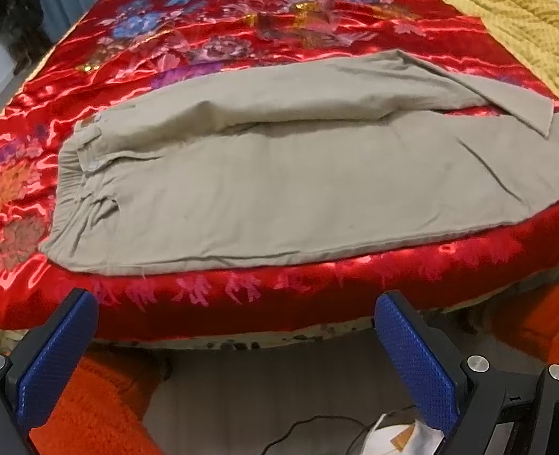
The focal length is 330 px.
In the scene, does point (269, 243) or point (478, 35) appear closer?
point (269, 243)

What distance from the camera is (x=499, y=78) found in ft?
1.716

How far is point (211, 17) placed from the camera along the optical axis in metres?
0.706

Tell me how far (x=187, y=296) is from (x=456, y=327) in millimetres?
704

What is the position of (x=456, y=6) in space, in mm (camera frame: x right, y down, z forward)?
(577, -647, 744)

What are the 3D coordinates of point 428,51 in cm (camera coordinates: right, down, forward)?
(33.7, -36.5, 59.0)

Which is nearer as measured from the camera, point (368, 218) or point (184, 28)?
point (368, 218)

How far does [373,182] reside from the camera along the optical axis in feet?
1.247

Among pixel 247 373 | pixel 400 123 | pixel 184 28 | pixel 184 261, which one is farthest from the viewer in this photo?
pixel 247 373

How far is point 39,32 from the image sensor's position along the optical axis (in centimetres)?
175.1

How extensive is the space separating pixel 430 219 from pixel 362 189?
87 millimetres

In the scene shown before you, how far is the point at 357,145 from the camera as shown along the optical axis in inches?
16.47

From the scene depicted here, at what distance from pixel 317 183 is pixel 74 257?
28.9 cm

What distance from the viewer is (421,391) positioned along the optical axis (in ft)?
0.269

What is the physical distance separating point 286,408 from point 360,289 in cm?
48.8

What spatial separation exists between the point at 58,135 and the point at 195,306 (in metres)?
0.438

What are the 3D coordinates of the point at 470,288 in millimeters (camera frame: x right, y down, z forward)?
(231, 77, 347)

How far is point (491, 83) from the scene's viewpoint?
49.4cm

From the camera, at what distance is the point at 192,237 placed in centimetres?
32.9

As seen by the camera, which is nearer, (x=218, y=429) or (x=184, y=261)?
(x=184, y=261)

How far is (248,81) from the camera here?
48.6 cm

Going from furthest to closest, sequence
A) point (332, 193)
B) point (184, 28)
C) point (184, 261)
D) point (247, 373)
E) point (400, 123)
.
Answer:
point (247, 373), point (184, 28), point (400, 123), point (332, 193), point (184, 261)

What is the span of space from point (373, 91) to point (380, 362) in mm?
587
